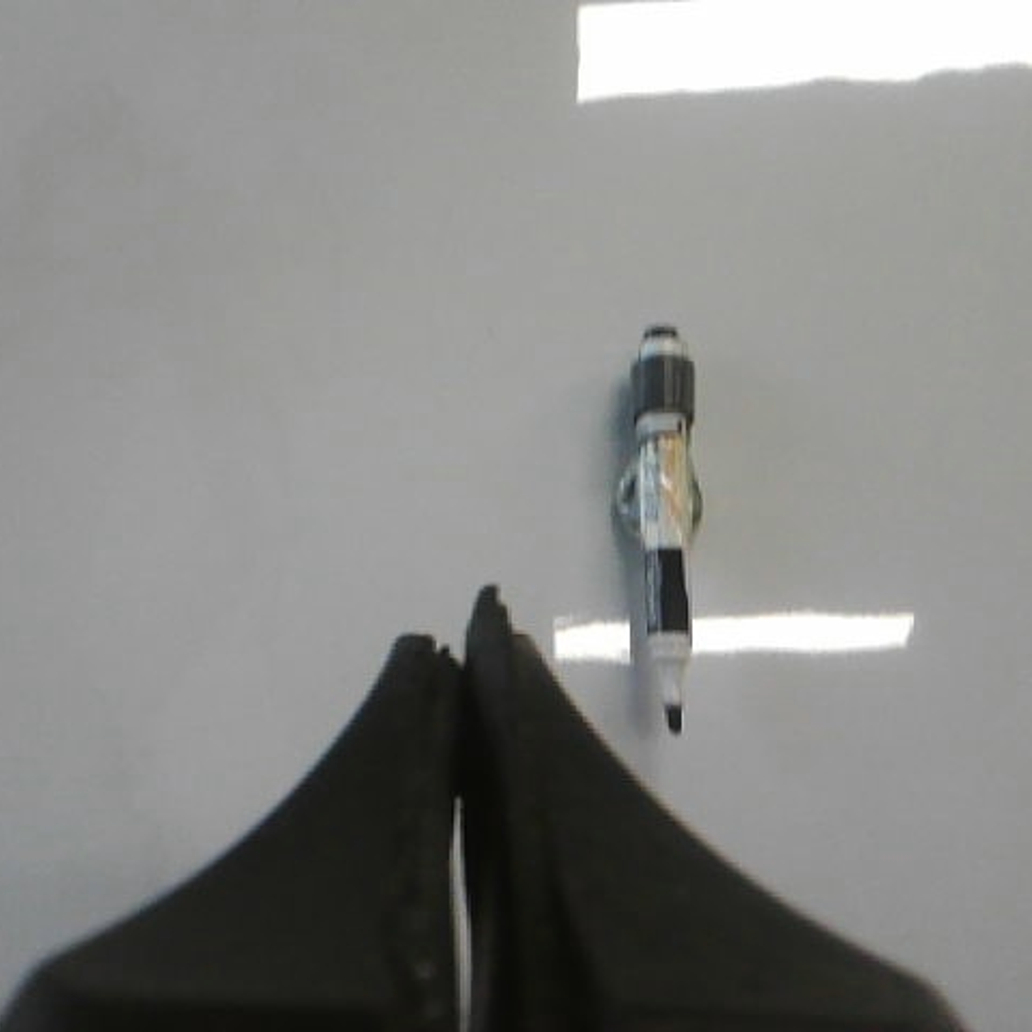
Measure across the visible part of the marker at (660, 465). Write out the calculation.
Real size ≈ 13.0 cm
Opposite edges: (660, 325), (660, 695)
Size in pixels = 695 - 325 = 370 px
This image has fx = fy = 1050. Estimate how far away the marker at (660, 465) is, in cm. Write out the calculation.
Depth = focal length · real size / size in pixels = 1050 · 13.0 / 370 = 36.9 cm
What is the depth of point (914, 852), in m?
0.354
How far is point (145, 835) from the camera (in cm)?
35.9
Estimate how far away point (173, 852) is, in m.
0.357
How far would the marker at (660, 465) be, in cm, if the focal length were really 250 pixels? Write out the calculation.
Depth = focal length · real size / size in pixels = 250 · 13.0 / 370 = 8.8 cm
